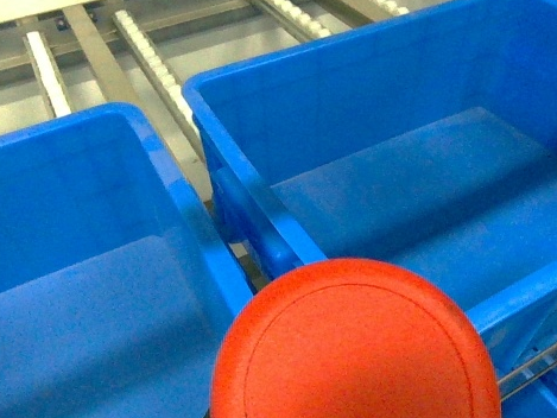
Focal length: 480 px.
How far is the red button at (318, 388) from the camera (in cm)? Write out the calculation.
Real span ≈ 4.0 cm
Endpoints: (211, 388), (498, 388)
Span in the image = 498 - 211 = 287 px
Distance from the camera = focal length × real span / span in the image = 480 × 4.0 / 287 = 6.7 cm
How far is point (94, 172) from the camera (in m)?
0.431
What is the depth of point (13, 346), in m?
0.438
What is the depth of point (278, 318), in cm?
6.7
